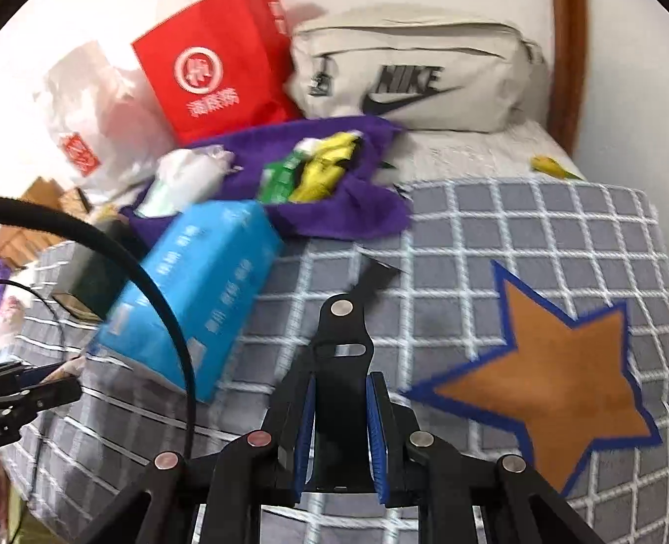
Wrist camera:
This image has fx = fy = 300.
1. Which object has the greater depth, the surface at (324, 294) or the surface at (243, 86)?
Of the surface at (324, 294) and the surface at (243, 86), the more remote from the camera is the surface at (243, 86).
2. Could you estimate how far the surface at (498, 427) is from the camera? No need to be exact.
Judging by eye, the surface at (498, 427) is 14 centimeters from the camera.
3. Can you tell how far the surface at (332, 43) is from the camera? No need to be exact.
Relative to the camera, the surface at (332, 43) sits at a depth of 33 centimeters.
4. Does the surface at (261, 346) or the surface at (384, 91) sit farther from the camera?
Between the surface at (261, 346) and the surface at (384, 91), the more distant from the lens is the surface at (384, 91).
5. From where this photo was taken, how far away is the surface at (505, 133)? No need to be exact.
In camera coordinates, the surface at (505, 133) has a depth of 36 centimeters.
